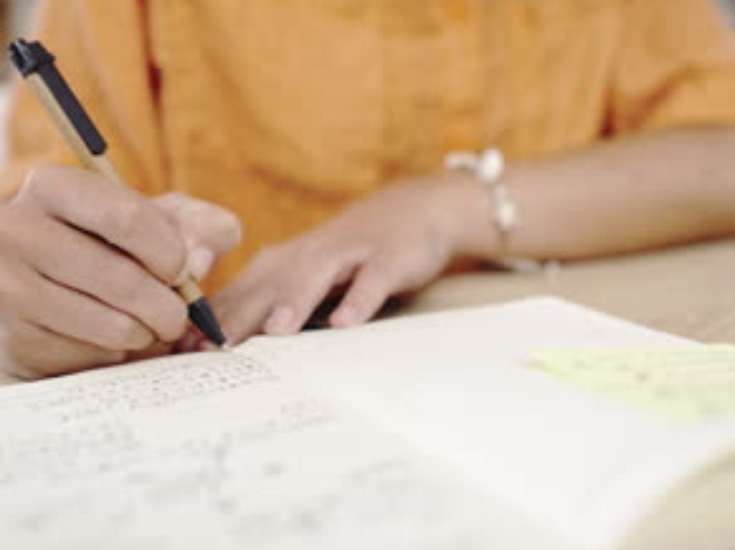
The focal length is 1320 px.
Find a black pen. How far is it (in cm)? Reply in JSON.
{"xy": [92, 153], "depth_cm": 46.0}
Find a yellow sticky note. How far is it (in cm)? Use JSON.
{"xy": [698, 381], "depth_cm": 38.8}
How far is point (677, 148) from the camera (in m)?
0.68
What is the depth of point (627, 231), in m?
0.64
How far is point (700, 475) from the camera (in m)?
0.33
